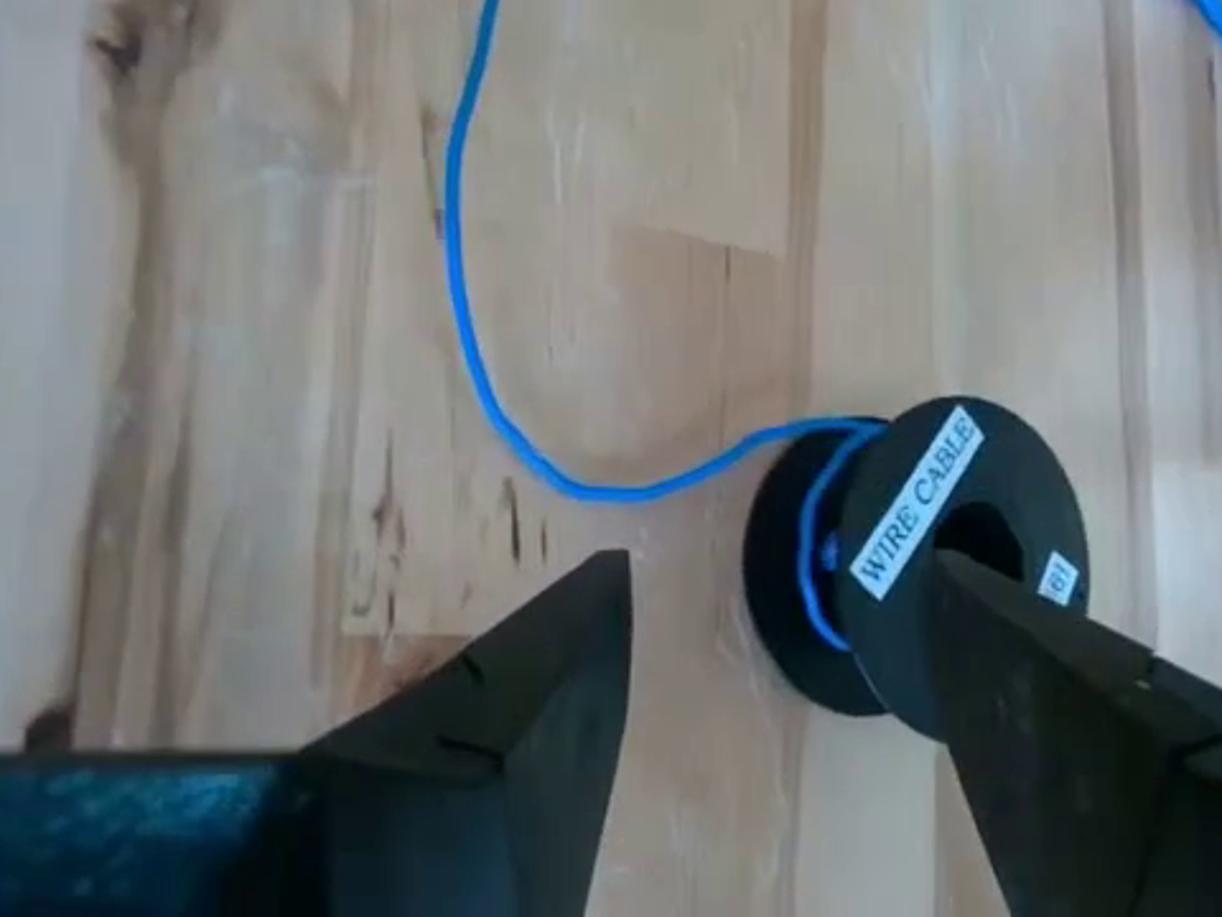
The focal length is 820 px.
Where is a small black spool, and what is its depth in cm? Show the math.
Pixel: (1001, 518)
Edge pixels: (779, 665), (1042, 439)
Span in pixels = √((1042 - 779)² + (665 - 439)²) = 347 px
Physical span ≈ 6.9 cm
Depth = focal length · physical span / span in pixels = 820 · 6.9 / 347 = 16.3 cm
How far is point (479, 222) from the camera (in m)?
0.145
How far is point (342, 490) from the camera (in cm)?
13.0
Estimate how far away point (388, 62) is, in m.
0.141
